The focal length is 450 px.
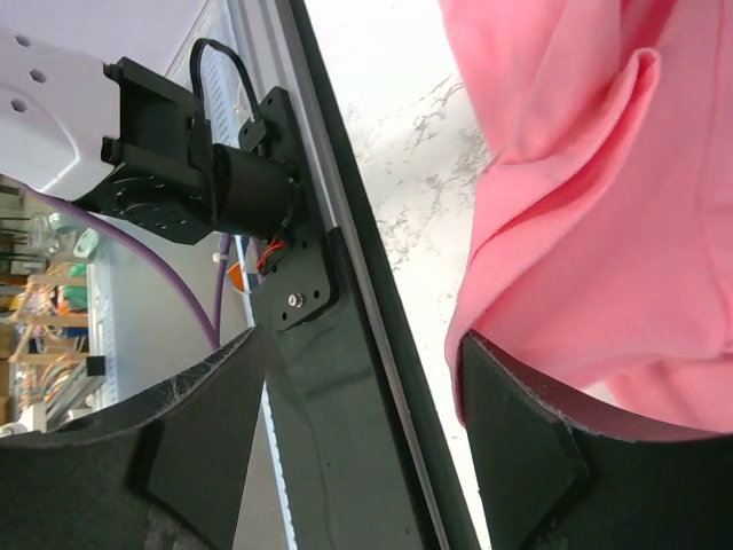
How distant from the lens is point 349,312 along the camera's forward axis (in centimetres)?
30.0

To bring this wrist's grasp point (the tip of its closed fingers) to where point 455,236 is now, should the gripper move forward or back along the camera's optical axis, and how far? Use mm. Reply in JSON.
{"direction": "forward", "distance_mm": 102}

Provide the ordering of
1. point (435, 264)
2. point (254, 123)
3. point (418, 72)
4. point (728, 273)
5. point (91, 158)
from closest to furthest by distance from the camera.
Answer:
point (728, 273) < point (91, 158) < point (435, 264) < point (418, 72) < point (254, 123)

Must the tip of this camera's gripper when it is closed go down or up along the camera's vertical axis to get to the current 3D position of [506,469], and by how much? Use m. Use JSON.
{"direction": "down", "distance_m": 0.021}

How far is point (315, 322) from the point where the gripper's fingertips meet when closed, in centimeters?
17.9

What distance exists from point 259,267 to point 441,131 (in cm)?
18.3

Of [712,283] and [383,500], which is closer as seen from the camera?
[712,283]

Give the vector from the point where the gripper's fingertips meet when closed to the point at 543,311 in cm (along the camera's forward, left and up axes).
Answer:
(1.2, -6.6, 0.8)

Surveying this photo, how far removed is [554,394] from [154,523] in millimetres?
76

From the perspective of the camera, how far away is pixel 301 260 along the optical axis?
32.5 cm

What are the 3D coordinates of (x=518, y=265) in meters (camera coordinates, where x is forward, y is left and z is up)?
(0.139, -0.048, 0.003)

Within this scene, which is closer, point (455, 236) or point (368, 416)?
point (455, 236)

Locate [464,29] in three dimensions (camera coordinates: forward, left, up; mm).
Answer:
(242, -55, 135)

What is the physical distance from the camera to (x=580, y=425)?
0.070m

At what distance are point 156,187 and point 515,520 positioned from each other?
0.234 m

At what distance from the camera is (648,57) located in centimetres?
15.5

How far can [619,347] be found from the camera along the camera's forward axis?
0.544 feet

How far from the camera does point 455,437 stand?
0.788 ft

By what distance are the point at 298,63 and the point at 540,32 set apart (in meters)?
0.222

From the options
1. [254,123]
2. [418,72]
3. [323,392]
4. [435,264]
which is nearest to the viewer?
[435,264]

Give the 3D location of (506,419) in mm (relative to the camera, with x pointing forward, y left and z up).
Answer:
(96, -31, -31)

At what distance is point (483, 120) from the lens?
0.236 m

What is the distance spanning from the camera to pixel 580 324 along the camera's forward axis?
166 millimetres

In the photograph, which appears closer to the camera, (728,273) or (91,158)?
(728,273)

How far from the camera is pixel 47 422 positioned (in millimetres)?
758

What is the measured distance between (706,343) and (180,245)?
48.0 cm

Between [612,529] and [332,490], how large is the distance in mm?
267
